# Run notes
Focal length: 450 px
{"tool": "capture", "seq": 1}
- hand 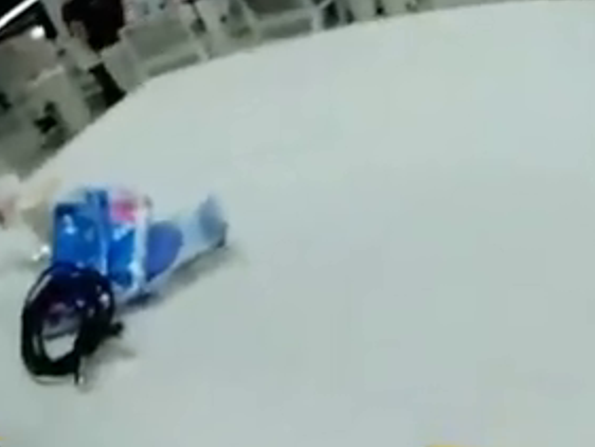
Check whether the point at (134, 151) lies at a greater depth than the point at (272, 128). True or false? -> true
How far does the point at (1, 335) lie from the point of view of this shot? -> about 393mm
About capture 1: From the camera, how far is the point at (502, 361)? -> about 235mm
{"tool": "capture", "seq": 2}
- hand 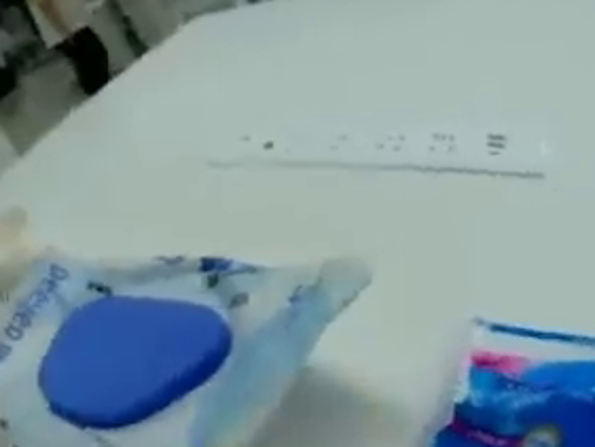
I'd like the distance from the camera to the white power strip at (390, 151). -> about 345mm
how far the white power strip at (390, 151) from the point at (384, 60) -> about 188mm
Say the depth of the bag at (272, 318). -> about 160mm
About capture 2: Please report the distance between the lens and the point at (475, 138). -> about 327mm
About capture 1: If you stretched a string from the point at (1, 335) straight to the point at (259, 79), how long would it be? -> about 660mm
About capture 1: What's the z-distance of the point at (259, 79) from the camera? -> about 852mm
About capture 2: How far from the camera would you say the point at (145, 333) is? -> about 178mm
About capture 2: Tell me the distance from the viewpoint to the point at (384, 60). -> about 481mm
